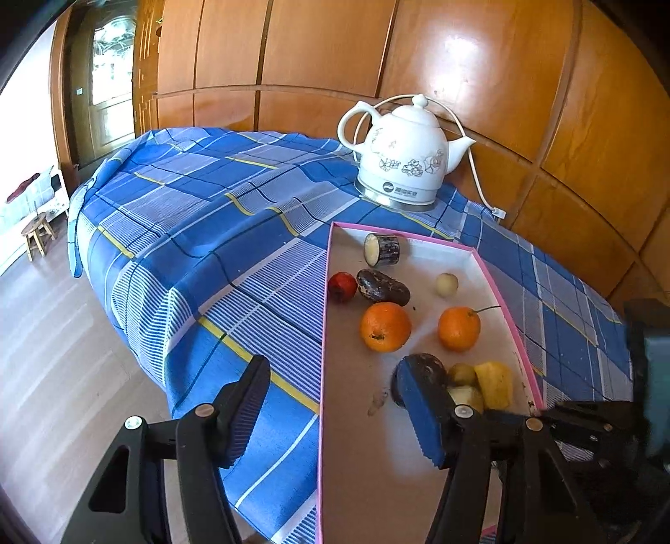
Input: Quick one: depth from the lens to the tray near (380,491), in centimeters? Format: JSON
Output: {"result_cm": 13}
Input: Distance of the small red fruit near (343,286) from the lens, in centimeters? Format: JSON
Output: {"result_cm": 22}
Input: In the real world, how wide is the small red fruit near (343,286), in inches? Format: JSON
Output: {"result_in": 1}
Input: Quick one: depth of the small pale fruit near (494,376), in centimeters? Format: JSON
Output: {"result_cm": 17}
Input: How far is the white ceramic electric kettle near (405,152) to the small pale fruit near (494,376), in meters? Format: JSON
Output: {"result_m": 0.33}
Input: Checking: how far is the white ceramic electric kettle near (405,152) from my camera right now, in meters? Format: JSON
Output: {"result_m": 0.34}
